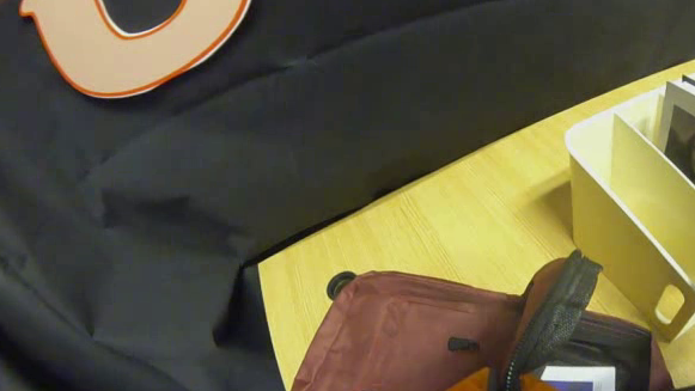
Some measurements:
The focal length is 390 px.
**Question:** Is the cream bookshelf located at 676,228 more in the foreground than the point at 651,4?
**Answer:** Yep

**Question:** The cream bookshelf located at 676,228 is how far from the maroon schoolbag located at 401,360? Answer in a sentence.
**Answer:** Measured point to point, the maroon schoolbag located at 401,360 and the cream bookshelf located at 676,228 are 14.4 inches apart.

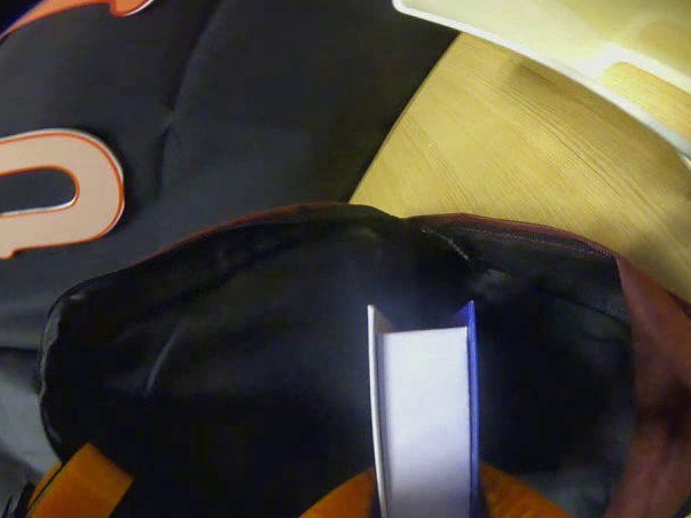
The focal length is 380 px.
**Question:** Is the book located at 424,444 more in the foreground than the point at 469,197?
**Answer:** Yep

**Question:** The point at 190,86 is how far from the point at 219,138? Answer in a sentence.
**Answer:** Measured point to point, the point at 219,138 and the point at 190,86 are 3.7 inches apart.

